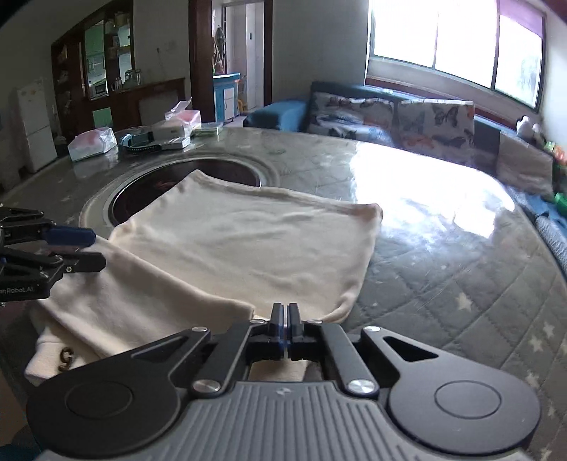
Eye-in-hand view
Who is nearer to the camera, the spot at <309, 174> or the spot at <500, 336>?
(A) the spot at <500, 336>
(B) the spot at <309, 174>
A
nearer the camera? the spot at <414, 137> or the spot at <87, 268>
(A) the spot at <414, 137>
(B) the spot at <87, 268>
B
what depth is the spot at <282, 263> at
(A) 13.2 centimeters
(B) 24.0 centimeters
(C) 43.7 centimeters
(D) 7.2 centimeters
B
